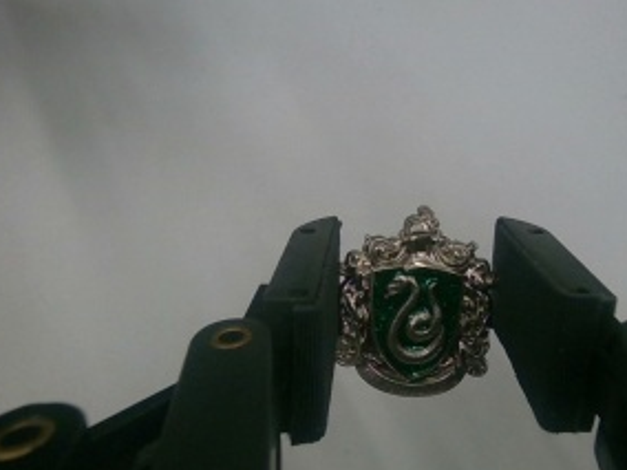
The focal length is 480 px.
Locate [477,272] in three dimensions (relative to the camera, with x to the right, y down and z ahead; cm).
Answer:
(3.0, 0.7, 8.4)

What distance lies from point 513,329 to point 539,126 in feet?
0.548

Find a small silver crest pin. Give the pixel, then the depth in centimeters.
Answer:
(411, 305), 8.2 centimeters

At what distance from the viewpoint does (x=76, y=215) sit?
201 mm

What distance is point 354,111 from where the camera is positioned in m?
0.223

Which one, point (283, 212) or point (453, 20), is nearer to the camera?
point (283, 212)

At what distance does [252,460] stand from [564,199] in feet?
0.631

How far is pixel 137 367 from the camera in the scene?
6.80 inches

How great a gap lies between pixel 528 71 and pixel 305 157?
0.411ft

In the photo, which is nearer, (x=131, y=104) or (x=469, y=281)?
(x=469, y=281)

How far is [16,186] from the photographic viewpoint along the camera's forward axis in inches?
8.16

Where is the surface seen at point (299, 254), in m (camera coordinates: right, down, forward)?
(-0.002, 0.004, 0.088)

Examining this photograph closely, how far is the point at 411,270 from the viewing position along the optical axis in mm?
82

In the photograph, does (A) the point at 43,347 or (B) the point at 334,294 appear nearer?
(B) the point at 334,294

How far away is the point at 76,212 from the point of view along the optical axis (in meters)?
0.201

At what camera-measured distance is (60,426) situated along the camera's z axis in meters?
0.058

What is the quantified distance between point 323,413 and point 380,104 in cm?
17.8

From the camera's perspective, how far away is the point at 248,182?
20.6 centimetres
